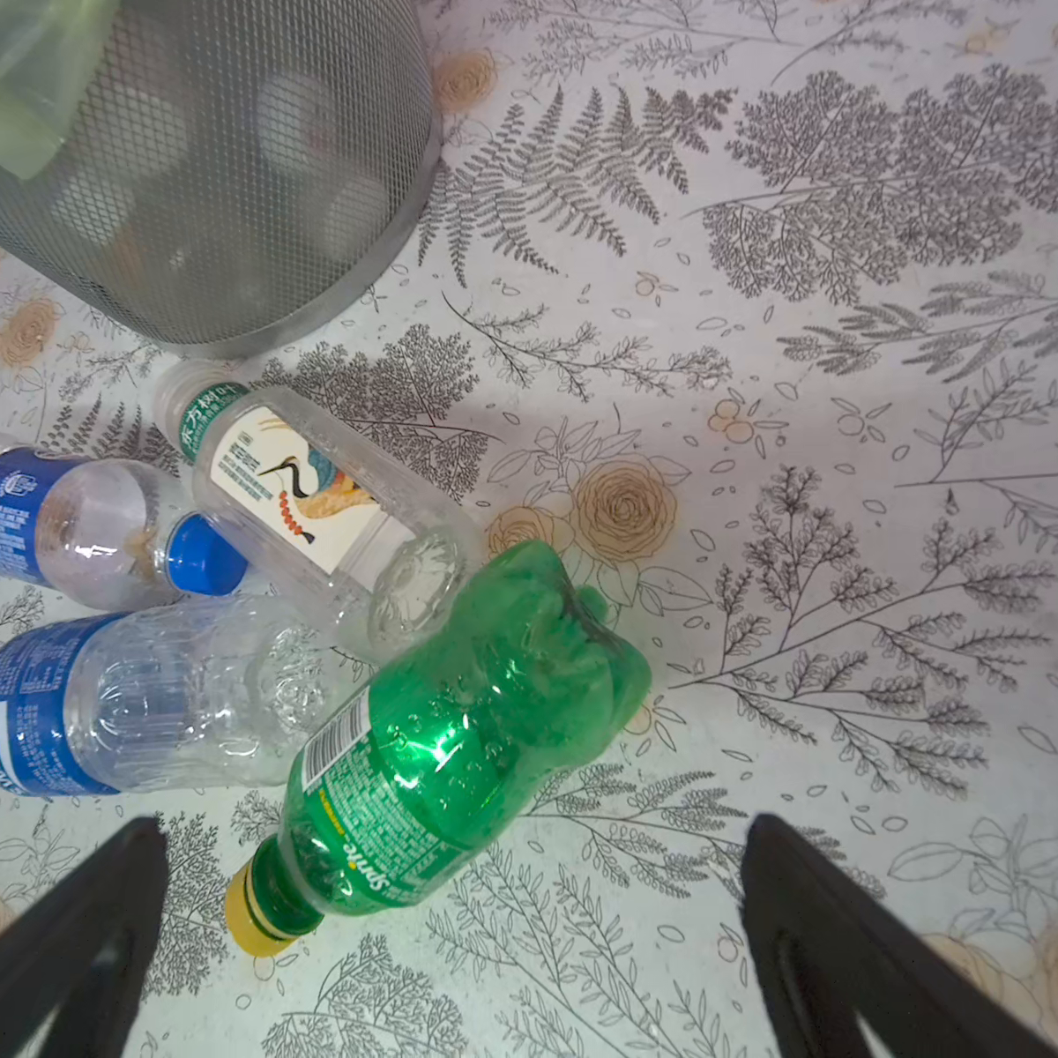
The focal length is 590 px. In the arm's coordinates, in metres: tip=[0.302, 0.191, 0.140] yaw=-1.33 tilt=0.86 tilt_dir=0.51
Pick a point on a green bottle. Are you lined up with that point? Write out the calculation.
Green bottle: pixel (508, 699)
Going straight down, the gripper lands at: (535, 804)
Gap right in the image ≈ -0.003 m
Gap up in the image ≈ 0.026 m
Image right, in the arm's axes = (cos(yaw), sin(yaw)) = (cos(-1.33), sin(-1.33)) = (0.238, -0.971)
Image up, in the arm's axes = (-sin(yaw), cos(yaw)) = (0.971, 0.238)
Move = gap right × image right + gap up × image up = -0.003 × (0.238, -0.971) + 0.026 × (0.971, 0.238) = (0.025, 0.009) m
Target = tip + move = (0.302, 0.191) + (0.025, 0.009) = (0.327, 0.200) m
Distance to move = √(0.025² + 0.009²) = 0.027 m
Lined up (within 0.02 m)? 0.027 ≥ 0.02, so no
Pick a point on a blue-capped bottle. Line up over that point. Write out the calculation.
Blue-capped bottle: pixel (97, 531)
Going straight down, the gripper lands at: (535, 804)
Gap right in the image ≈ -0.174 m
Gap up in the image ≈ 0.093 m
Image right, in the arm's axes = (cos(yaw), sin(yaw)) = (cos(-1.33), sin(-1.33)) = (0.238, -0.971)
Image up, in the arm's axes = (-sin(yaw), cos(yaw)) = (0.971, 0.238)
Move = gap right × image right + gap up × image up = -0.174 × (0.238, -0.971) + 0.093 × (0.971, 0.238) = (0.049, 0.191) m
Target = tip + move = (0.302, 0.191) + (0.049, 0.191) = (0.351, 0.382) m
Distance to move = √(0.049² + 0.191²) = 0.197 m
Lined up to begin with (within 0.02 m)? 0.197 ≥ 0.02, so no
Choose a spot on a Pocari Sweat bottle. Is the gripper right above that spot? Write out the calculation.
Pocari Sweat bottle: pixel (191, 692)
Going straight down, the gripper lands at: (535, 804)
Gap right in the image ≈ -0.108 m
Gap up in the image ≈ 0.031 m
Image right, in the arm's axes = (cos(yaw), sin(yaw)) = (cos(-1.33), sin(-1.33)) = (0.238, -0.971)
Image up, in the arm's axes = (-sin(yaw), cos(yaw)) = (0.971, 0.238)
Move = gap right × image right + gap up × image up = -0.108 × (0.238, -0.971) + 0.031 × (0.971, 0.238) = (0.004, 0.112) m
Target = tip + move = (0.302, 0.191) + (0.004, 0.112) = (0.306, 0.303) m
Distance to move = √(0.004² + 0.112²) = 0.112 m
Lined up (within 0.02 m)? 0.112 ≥ 0.02, so no
